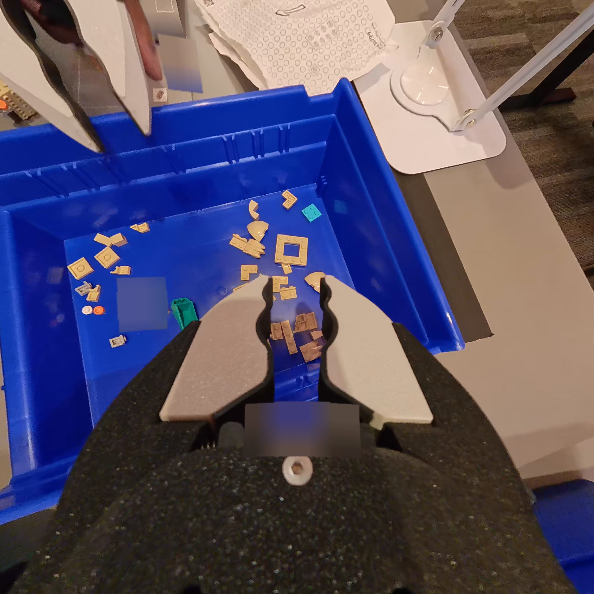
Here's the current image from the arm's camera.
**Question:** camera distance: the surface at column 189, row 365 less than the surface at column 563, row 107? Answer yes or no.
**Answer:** Yes.

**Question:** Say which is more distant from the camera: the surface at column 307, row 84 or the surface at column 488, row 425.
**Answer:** The surface at column 307, row 84.

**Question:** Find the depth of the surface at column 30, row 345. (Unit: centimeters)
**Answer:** 18.0 cm.

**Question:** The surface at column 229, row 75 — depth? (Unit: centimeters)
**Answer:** 30.6 cm.

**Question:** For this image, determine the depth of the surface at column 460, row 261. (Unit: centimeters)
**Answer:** 28.0 cm.

